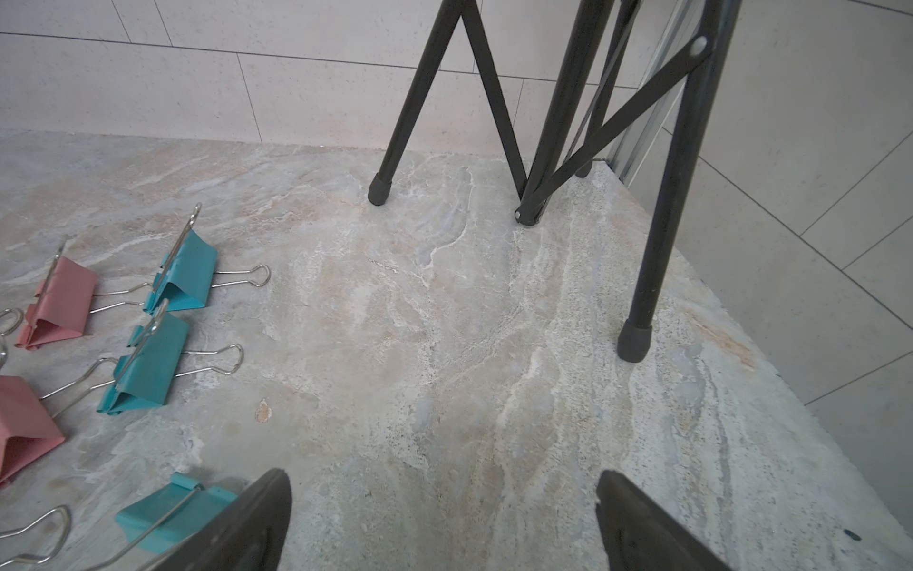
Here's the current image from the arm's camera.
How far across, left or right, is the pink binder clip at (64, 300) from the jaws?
Roughly 22.6 cm left.

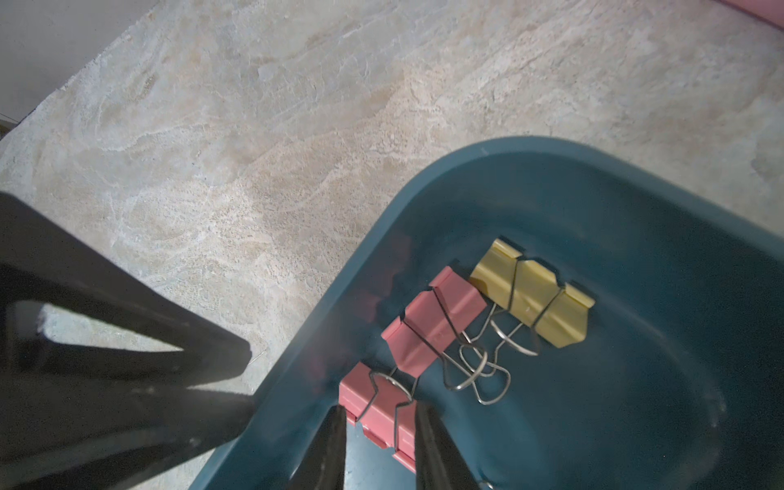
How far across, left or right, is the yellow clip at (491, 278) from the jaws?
Roughly 5.1 cm right.

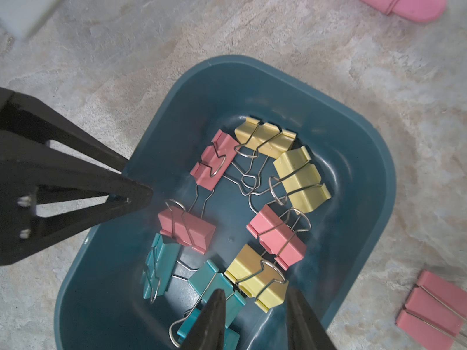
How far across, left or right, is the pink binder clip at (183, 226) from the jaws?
Roughly 6.6 cm left.

